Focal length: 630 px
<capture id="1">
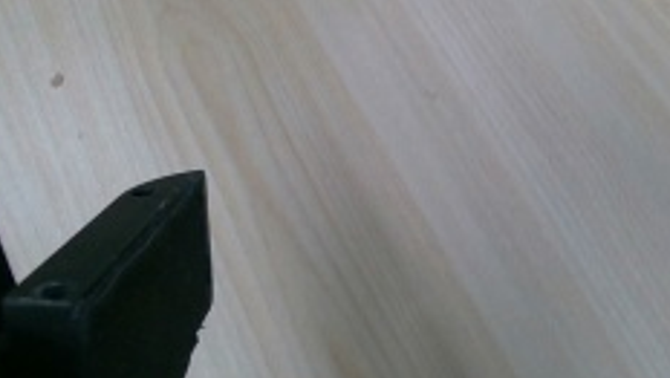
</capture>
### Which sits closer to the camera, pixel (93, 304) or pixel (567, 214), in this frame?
pixel (93, 304)

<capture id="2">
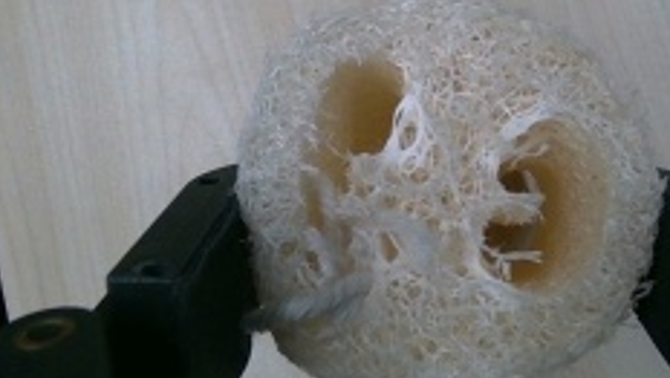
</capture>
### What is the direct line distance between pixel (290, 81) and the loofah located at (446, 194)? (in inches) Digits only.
0.9

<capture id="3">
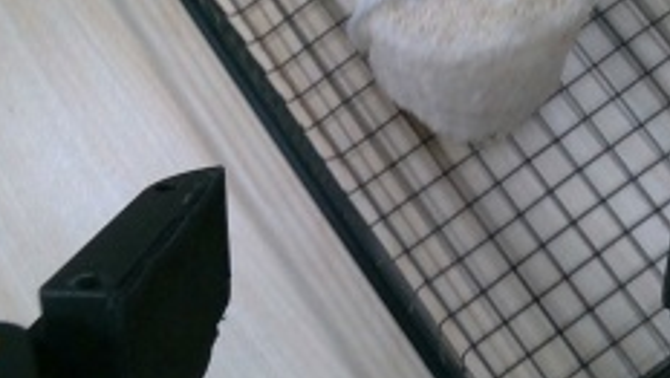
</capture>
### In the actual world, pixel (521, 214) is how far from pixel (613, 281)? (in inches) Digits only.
1.5

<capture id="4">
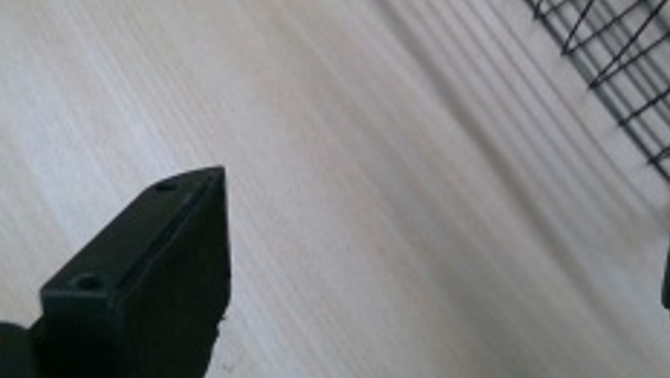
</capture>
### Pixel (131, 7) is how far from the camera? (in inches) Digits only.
7.9

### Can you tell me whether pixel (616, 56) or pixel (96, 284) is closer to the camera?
pixel (96, 284)

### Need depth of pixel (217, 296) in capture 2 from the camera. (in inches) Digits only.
3.0

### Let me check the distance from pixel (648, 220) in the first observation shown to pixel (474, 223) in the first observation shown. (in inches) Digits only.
2.0

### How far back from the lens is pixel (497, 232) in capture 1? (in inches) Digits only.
6.9

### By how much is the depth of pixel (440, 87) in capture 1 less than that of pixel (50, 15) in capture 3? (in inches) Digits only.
2.2

